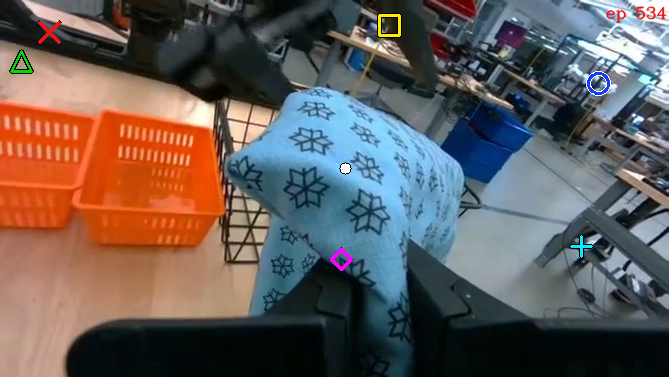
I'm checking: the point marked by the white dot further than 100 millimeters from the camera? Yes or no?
No
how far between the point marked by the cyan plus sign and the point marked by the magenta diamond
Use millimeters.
Approx. 2768 millimeters
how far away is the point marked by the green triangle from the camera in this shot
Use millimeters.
Approx. 456 millimeters
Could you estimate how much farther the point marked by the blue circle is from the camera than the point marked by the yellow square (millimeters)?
Approx. 4339 millimeters
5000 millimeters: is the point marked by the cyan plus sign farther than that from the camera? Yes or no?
No
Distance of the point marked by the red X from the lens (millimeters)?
Approx. 495 millimeters
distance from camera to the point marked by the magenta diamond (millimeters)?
Approx. 76 millimeters
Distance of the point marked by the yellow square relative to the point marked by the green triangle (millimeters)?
Approx. 541 millimeters
